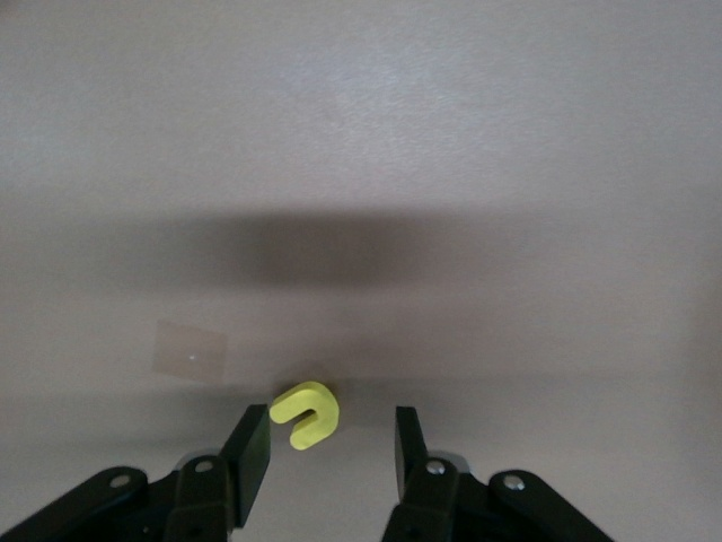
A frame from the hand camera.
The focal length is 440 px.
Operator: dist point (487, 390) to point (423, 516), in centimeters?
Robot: About 9.9 cm, straight-line.
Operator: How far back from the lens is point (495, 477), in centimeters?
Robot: About 11.1 cm from the camera.
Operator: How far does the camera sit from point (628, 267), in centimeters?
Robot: It's about 17.0 cm away.
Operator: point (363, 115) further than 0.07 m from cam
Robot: yep
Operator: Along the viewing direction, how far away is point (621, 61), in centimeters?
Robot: Estimated at 15.6 cm.
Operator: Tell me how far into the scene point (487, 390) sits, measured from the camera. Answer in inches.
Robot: About 7.1 in.
